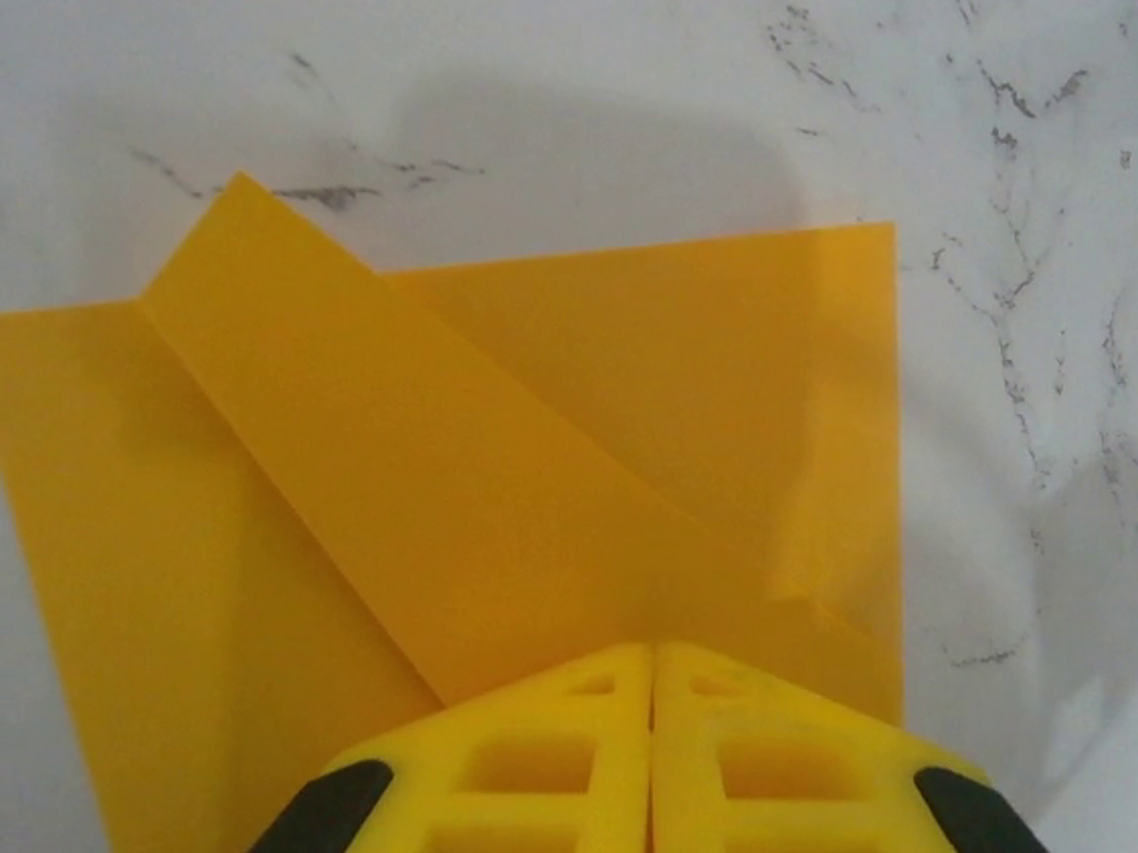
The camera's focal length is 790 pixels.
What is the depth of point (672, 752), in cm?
6.6
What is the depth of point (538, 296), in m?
0.08
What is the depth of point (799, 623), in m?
0.10
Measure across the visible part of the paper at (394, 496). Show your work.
Physical size ≈ 9.8 cm
Edge pixels: (41, 596), (896, 356)
Size in pixels = √((896 − 41)² + (596 − 356)²) = 888 px
